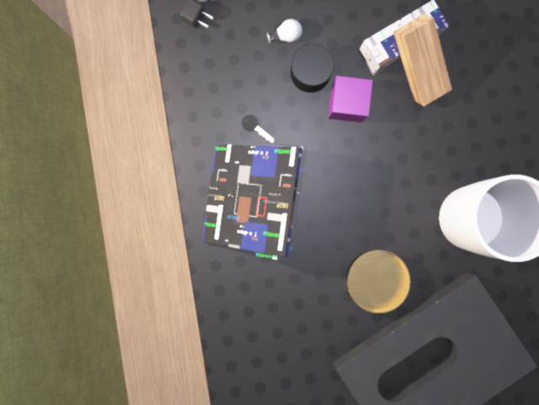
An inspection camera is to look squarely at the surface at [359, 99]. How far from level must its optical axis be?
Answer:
90°
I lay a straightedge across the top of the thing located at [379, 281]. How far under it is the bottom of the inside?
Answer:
1.8 centimeters
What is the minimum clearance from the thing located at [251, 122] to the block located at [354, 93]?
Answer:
7.7 centimeters
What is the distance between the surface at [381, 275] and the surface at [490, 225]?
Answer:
15.4 centimeters
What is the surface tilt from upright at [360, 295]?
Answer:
90°
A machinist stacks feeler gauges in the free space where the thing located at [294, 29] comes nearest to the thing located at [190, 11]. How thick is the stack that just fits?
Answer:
7.2 centimeters
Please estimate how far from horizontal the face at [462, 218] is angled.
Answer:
89°
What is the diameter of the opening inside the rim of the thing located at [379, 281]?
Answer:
7.7 centimeters
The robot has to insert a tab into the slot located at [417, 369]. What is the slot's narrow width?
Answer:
4.0 centimeters
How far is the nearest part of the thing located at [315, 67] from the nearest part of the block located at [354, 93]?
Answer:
0.6 centimeters
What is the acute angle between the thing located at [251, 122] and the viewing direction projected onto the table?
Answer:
40°
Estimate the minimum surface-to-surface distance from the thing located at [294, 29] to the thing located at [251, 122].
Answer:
9.5 centimeters
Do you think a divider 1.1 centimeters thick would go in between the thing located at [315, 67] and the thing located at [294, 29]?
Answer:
yes
